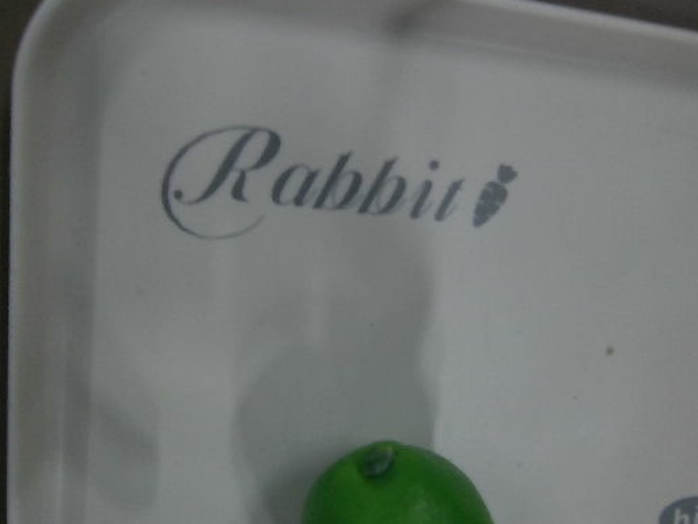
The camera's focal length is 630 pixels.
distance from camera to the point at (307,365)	165 mm
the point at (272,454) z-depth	170 mm
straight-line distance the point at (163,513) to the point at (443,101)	129 mm
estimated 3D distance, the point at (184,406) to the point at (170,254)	40 mm
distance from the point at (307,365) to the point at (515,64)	92 mm
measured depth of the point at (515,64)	155 mm
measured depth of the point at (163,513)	168 mm
